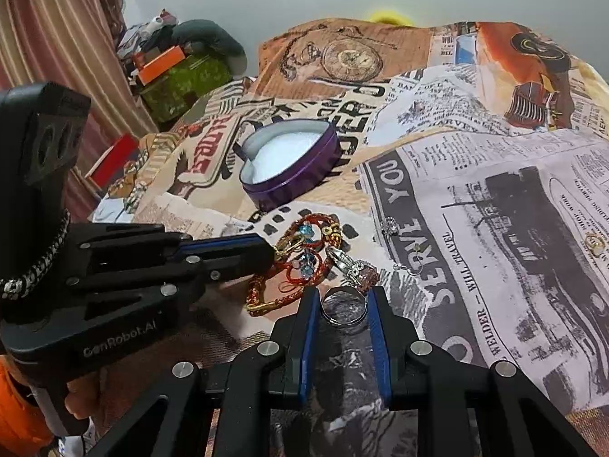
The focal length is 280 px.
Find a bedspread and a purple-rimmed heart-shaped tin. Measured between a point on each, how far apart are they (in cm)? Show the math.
Bedspread: at (474, 132), depth ~ 21.4 cm
Purple-rimmed heart-shaped tin: at (279, 190), depth ~ 23.4 cm
Offset across the image ~ 17.8 cm
Depth offset = 23.4 - 21.4 = 2.0 cm
Total distance = sqrt(offset across the image**2 + depth offset**2) = sqrt(17.8**2 + 2.0**2) = 17.9 cm
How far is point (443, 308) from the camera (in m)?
0.12
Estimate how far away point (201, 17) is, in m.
1.25
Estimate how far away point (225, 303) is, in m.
0.14
